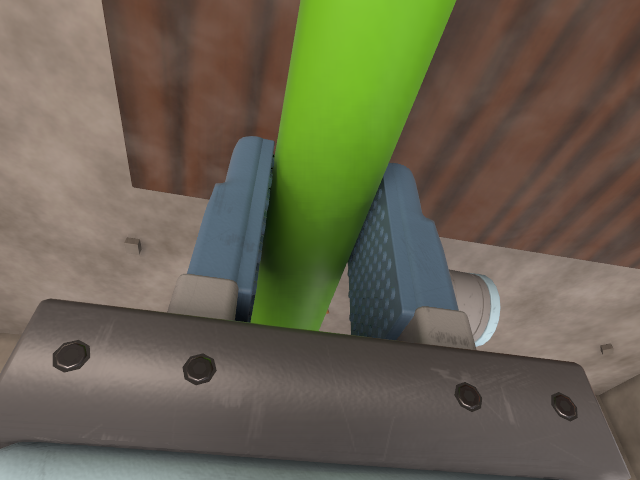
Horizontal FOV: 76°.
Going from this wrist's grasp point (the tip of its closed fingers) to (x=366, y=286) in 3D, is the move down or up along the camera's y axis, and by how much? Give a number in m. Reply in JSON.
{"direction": "down", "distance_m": 0.026}

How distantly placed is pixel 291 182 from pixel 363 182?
18mm

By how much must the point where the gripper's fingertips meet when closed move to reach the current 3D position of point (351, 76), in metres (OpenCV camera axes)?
(0.008, -0.018, -0.051)

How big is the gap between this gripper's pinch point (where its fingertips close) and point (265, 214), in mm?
32

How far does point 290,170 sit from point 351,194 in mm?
16

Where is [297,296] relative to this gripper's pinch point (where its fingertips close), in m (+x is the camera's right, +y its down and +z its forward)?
(-0.006, 0.032, 0.001)

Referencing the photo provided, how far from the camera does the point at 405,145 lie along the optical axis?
343 mm

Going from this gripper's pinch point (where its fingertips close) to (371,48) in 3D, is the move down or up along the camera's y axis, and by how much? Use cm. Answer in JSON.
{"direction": "up", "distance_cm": 2.2}

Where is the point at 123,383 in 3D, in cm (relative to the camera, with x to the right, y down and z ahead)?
(-2.7, 2.0, 5.7)

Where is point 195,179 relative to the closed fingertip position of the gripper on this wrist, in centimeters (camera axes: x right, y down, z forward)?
(-11.2, -4.2, 24.2)

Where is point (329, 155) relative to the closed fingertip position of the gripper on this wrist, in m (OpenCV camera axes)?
(0.004, -0.006, -0.038)

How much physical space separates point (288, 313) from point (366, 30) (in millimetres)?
93

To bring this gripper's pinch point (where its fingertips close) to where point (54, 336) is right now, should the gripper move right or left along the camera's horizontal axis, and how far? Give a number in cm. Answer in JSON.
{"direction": "left", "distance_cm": 3.7}

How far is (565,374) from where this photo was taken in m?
0.074

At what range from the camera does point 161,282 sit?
4.688ft

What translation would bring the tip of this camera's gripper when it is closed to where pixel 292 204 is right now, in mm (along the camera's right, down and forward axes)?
(-6, 4, -24)

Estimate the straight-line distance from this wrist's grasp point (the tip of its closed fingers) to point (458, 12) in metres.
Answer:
0.212

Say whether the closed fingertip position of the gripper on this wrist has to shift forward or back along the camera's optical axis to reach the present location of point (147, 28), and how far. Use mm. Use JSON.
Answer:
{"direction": "forward", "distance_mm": 144}

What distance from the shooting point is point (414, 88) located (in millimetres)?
86

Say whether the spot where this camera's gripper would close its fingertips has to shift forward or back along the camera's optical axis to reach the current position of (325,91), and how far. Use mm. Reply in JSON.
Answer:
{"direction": "back", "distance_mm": 48}
